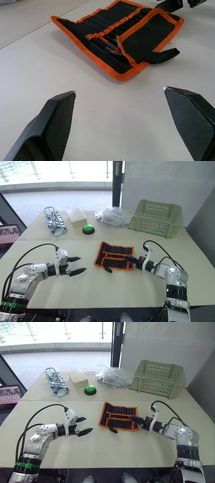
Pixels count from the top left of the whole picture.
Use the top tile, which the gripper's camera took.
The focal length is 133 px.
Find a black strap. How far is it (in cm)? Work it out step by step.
Pixel: (163, 55)
Endpoints: (143, 59), (178, 53)
Size in pixels = sqrt((178 - 143)^2 + (59 - 53)^2) = 36 px
Physical size: about 5.4 cm
Distance = focal length * physical size / size in pixels = 133 * 5.4 / 36 = 20.0 cm
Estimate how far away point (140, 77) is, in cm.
17.8
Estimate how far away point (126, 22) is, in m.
0.255
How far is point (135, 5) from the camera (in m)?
0.301
